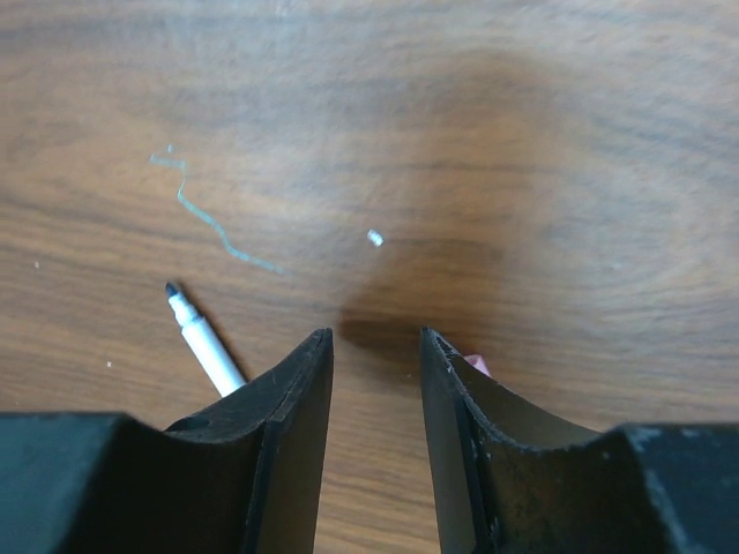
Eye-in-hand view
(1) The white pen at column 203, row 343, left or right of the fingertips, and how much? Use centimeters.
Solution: left 6.2
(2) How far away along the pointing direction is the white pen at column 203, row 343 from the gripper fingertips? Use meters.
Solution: 0.007
